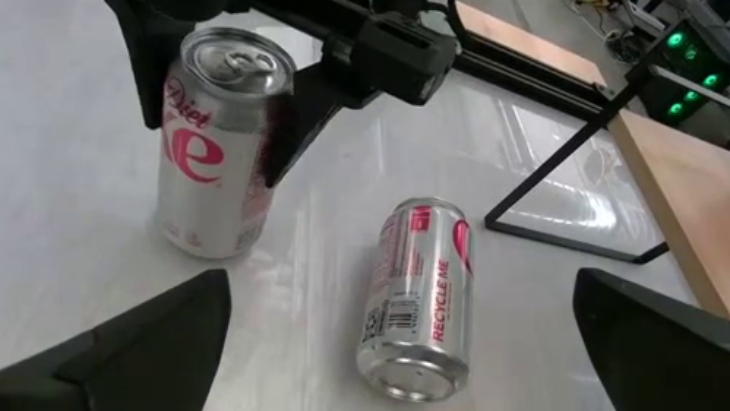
1. Find the depth of the spot at column 543, row 331. Round it.
38 cm
2. What is the depth value of the spot at column 521, row 264? Round it.
42 cm
3. Distance of the spot at column 103, row 48 from camera < 20 cm? Answer yes or no.
no
4. So how far away from us is the spot at column 644, row 5 in this picture? Round it.
375 cm
